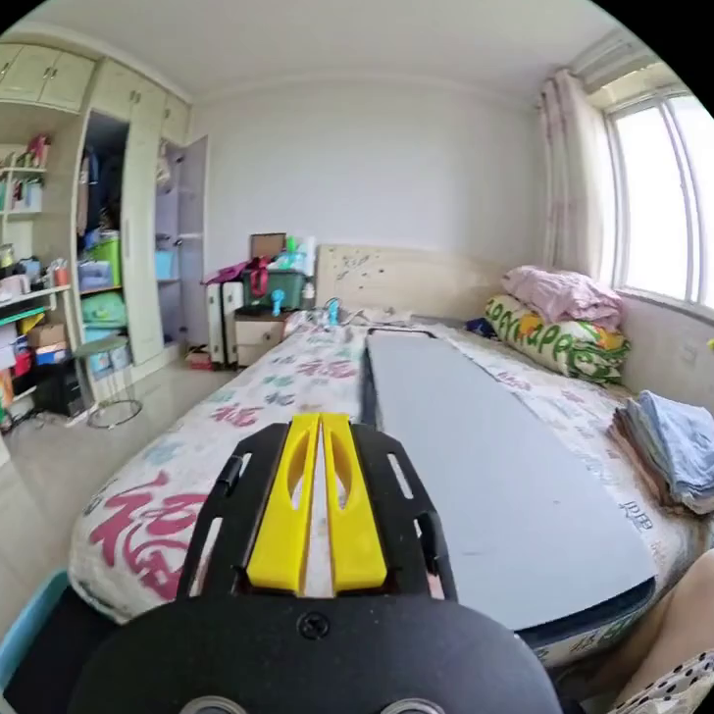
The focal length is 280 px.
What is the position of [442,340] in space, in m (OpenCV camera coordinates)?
(0.793, -0.164, 2.522)

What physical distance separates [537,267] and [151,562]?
13.340 ft

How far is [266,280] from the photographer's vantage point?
3.342 metres

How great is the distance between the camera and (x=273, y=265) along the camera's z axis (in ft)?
10.982

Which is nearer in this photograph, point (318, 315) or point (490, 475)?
point (490, 475)

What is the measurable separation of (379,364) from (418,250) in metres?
2.597

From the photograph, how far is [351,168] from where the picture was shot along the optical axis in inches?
134.32

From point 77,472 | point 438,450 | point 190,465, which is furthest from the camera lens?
point 77,472

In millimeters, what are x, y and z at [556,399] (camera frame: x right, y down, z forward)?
(1189, 194, 1400)

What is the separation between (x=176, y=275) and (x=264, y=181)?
2002mm

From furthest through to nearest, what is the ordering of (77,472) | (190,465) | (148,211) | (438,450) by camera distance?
(148,211), (77,472), (438,450), (190,465)

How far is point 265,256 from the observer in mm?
3456

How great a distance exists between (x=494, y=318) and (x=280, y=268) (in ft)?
8.686

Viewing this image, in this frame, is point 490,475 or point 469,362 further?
point 469,362

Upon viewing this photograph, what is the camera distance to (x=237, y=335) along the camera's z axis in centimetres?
322.2

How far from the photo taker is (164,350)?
3.597 m

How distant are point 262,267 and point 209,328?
1067 mm

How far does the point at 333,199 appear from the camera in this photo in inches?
139.56

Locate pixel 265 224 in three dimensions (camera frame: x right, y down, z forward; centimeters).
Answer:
(-124.8, -196.5, 365.9)

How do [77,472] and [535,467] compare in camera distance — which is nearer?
[535,467]

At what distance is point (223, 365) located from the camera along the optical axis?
358.9cm

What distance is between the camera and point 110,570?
0.302 meters

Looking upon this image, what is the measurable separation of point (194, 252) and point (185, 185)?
47.03 inches
